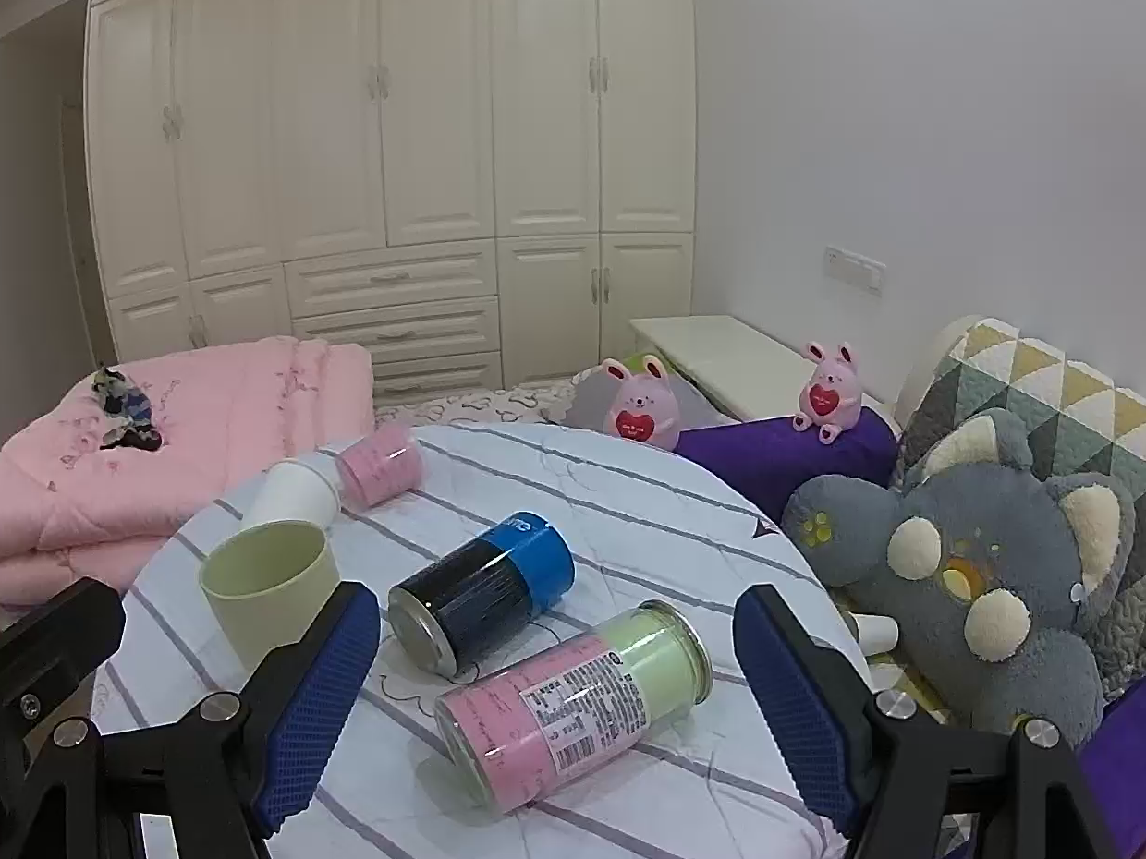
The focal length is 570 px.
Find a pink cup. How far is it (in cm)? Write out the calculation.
Pixel: (381, 465)
Edge pixels: (365, 438), (391, 497)
Size in the image = sqrt((391 - 365)^2 + (497 - 438)^2) = 64 px
Real size ≈ 5.7 cm
Distance from the camera = focal length * real size / size in the image = 570 * 5.7 / 64 = 50.8 cm
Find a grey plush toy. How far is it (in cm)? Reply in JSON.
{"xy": [992, 564], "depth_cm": 56.9}
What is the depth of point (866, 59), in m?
1.010
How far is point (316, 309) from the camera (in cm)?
193.3
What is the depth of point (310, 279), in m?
1.877
